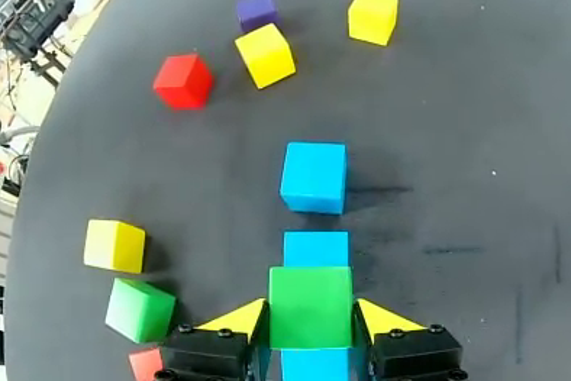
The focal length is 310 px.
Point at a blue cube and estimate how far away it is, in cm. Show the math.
Position in the image: (315, 165)
Edges: (283, 176), (346, 179)
Size in the image = sqrt((346 - 283)^2 + (179 - 176)^2) = 63 px
True size: about 3.1 cm
Distance = focal length * true size / size in the image = 310 * 3.1 / 63 = 15.3 cm
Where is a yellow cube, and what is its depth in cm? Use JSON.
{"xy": [263, 47], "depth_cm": 18.7}
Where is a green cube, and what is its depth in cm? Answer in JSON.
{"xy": [307, 297], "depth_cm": 10.5}
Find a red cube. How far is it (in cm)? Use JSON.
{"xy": [183, 86], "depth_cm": 18.6}
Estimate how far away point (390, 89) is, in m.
0.199
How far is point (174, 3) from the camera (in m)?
0.274
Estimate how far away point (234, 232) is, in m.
0.178
